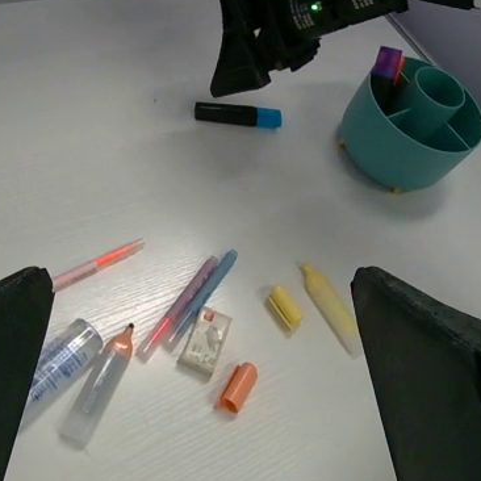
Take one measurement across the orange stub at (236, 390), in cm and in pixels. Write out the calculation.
Real size ≈ 4.2 cm
Opposite edges: (226, 409), (251, 364)
Size in pixels = sqrt((251 - 226)^2 + (409 - 364)^2) = 51 px
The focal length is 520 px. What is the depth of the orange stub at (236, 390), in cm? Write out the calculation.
Distance = focal length * real size / size in pixels = 520 * 4.2 / 51 = 42.8 cm
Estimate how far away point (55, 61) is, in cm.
58.2
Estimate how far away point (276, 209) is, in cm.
55.9
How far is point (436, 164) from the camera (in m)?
0.562
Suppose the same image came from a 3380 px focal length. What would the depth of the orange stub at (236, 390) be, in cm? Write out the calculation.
Distance = focal length * real size / size in pixels = 3380 * 4.2 / 51 = 278.4 cm
